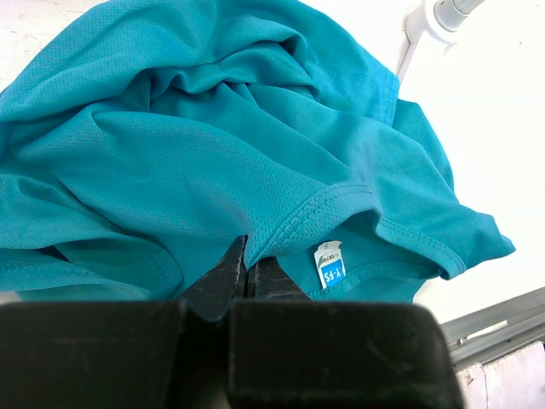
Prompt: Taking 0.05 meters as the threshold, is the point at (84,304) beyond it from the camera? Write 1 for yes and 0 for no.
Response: 0

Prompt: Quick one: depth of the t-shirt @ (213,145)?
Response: Approx. 0.17 meters

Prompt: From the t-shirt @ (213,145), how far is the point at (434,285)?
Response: Approx. 0.25 meters

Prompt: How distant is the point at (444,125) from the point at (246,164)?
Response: Approx. 0.29 meters

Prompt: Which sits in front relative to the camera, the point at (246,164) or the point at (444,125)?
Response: The point at (246,164)

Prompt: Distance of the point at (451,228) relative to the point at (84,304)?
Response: Approx. 0.23 meters

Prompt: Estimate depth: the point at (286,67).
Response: Approx. 0.24 meters

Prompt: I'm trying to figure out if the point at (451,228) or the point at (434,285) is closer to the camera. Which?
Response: The point at (451,228)

